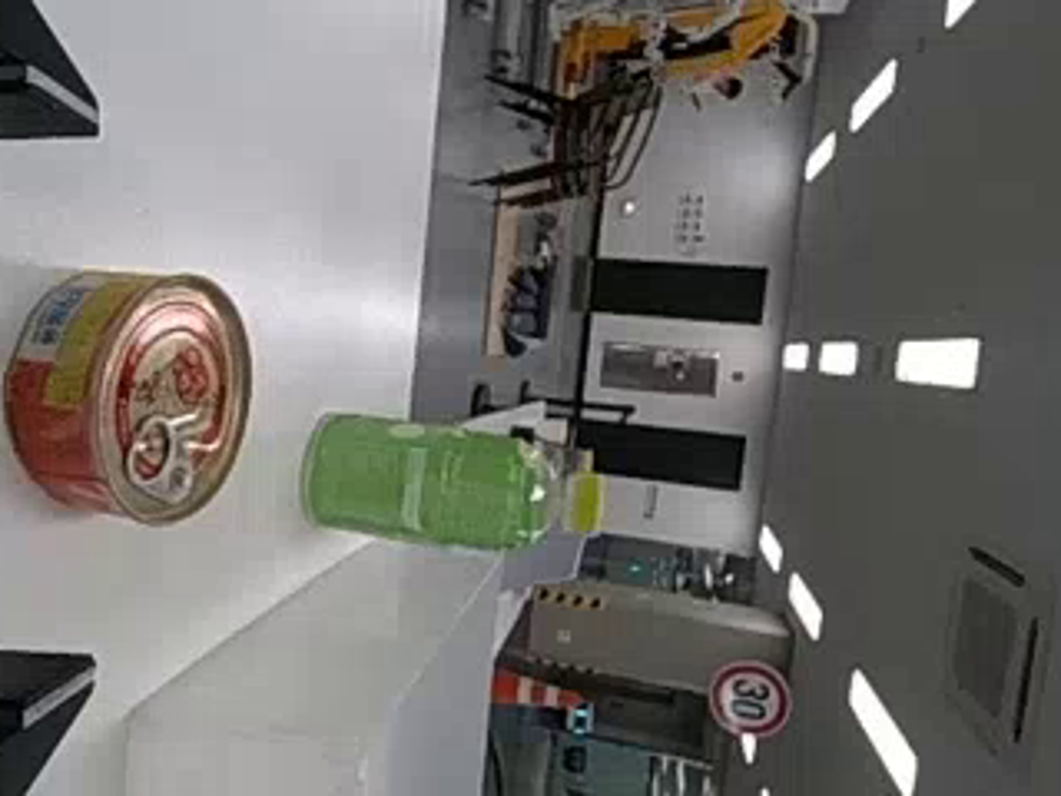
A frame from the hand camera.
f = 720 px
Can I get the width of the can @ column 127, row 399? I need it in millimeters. 74 mm
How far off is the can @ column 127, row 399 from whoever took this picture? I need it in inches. 7.7 in
